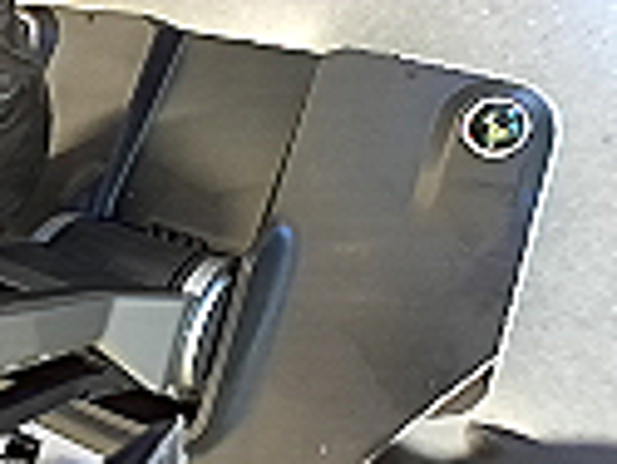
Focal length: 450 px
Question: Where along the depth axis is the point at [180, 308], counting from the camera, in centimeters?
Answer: 32.6

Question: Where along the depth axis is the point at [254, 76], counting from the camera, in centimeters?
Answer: 50.6

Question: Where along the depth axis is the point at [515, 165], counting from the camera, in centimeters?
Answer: 40.2

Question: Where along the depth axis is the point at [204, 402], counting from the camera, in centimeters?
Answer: 37.7

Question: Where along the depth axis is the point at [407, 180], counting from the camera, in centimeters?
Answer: 41.9

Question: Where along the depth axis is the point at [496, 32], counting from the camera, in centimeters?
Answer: 68.3

